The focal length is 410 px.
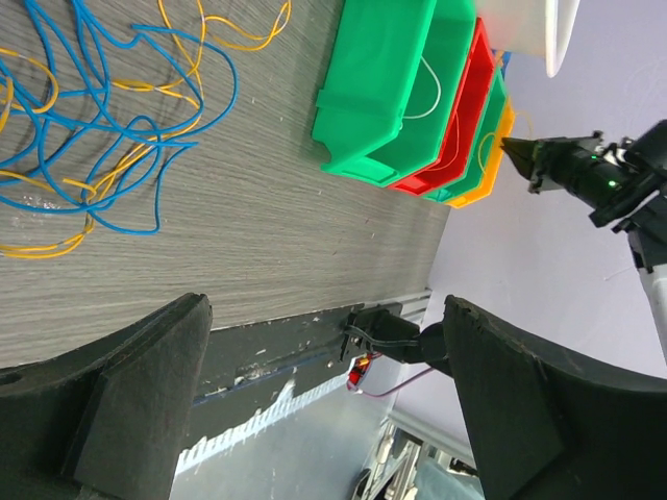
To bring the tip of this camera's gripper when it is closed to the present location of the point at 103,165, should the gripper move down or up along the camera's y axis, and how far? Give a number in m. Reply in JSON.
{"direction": "up", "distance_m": 0.063}

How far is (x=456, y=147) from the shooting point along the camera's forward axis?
493 mm

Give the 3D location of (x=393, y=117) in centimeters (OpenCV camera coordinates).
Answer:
(4.3, -9.9, 30.0)

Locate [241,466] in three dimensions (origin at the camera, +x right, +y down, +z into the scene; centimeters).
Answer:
(-9.6, 22.1, 41.8)

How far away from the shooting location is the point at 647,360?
72.1 cm

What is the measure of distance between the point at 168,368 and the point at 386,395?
745mm

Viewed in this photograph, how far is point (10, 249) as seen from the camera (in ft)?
0.60

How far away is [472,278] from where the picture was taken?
86.4cm

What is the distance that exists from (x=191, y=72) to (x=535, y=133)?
77.1cm

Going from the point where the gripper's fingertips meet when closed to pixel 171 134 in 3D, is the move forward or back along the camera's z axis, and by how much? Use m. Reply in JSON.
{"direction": "forward", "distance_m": 0.075}

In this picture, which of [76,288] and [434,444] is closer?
[76,288]

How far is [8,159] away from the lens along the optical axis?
161 millimetres

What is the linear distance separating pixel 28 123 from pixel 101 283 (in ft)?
0.29

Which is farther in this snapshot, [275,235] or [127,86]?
[275,235]

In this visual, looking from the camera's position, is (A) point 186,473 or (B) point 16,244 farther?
(A) point 186,473

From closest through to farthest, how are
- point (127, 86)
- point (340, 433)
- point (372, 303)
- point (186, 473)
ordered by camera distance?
point (127, 86) → point (186, 473) → point (372, 303) → point (340, 433)

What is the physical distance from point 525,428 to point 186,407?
9.5 centimetres

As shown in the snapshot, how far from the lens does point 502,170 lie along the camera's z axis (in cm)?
84.0

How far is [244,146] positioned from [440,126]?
0.655 ft

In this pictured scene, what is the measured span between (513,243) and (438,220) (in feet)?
0.60

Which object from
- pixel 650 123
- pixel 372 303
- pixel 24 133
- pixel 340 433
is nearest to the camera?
pixel 24 133

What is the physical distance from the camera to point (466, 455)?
81.0cm

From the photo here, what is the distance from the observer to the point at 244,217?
0.31m

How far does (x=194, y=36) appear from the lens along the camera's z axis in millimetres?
226

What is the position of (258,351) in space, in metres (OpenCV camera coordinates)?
(-0.071, 0.093, 0.384)

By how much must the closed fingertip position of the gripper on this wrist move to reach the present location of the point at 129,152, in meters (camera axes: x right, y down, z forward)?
(-0.105, -0.071, 0.066)

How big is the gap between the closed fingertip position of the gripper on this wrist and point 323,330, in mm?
348
